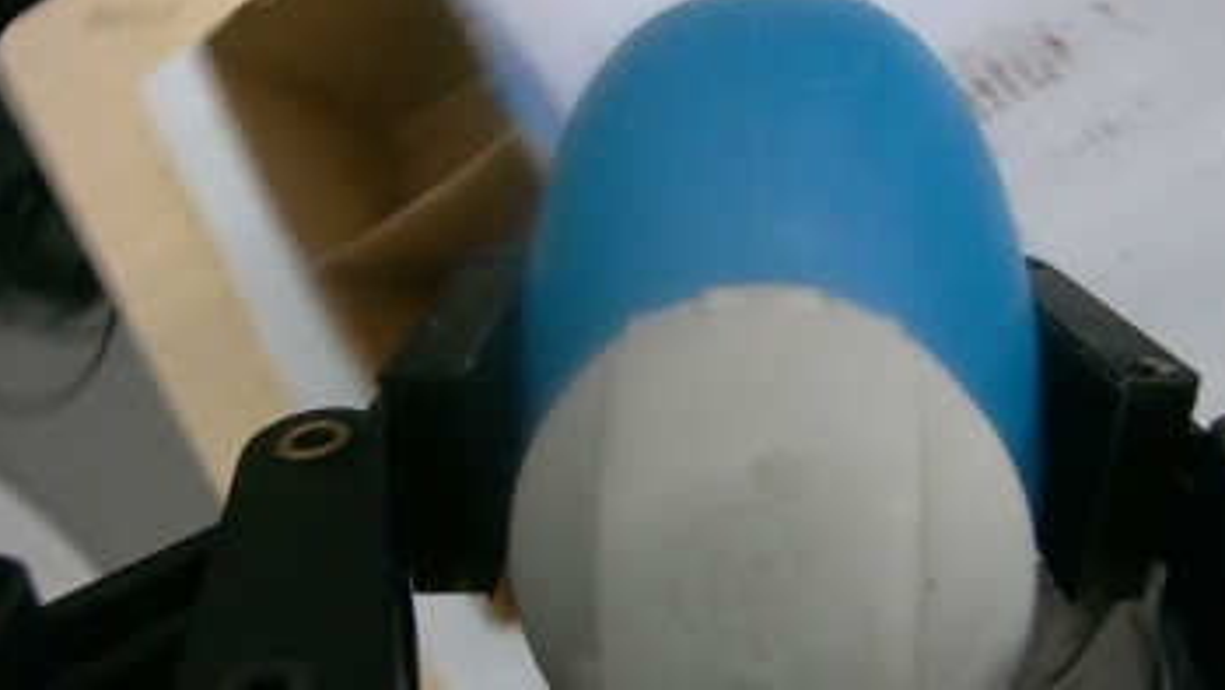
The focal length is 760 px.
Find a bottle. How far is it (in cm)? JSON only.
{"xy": [782, 183], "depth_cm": 7.3}
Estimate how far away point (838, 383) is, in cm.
6.0
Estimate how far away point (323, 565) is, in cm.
5.6
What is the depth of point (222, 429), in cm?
48.1
